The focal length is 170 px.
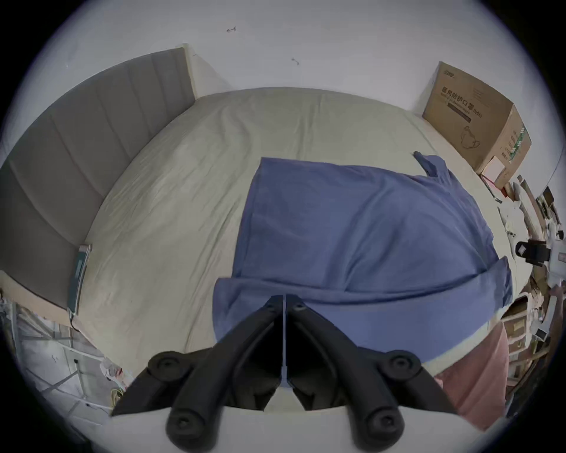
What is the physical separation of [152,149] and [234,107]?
0.341 m

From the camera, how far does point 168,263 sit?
0.202 metres

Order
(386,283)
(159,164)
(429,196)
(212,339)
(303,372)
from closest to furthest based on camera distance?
1. (303,372)
2. (212,339)
3. (386,283)
4. (429,196)
5. (159,164)

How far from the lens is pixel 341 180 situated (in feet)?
0.946

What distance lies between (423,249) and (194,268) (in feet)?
1.149

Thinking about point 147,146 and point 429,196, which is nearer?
point 429,196

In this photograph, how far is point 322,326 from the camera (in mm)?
69

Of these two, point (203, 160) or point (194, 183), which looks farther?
point (203, 160)

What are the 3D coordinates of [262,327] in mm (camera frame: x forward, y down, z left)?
(72, 49, 10)

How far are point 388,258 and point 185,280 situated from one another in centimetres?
28.1

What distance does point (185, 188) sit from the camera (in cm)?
28.0

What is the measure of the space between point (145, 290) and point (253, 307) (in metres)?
0.166

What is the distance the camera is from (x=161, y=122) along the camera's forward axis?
476 mm

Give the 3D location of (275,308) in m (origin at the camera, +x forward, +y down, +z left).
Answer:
(0.088, 0.046, 0.004)

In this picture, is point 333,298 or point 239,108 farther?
point 239,108

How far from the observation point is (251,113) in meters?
0.465

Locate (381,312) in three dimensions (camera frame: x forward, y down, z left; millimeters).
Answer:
(166, 105, -121)

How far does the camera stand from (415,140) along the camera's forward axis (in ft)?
1.453

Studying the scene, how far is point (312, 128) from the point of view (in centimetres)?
40.1

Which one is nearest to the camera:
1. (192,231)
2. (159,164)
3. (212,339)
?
(212,339)

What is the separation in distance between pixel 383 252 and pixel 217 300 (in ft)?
0.751

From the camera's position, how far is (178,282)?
18.8 cm

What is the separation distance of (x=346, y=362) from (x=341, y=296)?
0.145 metres
